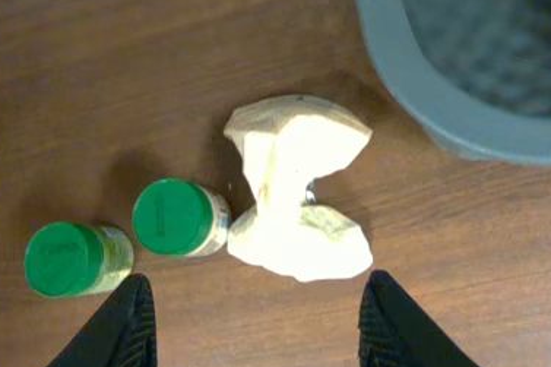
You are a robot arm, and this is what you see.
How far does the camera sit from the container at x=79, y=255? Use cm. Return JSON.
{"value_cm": 41}
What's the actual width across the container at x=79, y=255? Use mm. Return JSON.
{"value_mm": 61}
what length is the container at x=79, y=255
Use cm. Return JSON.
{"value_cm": 10}
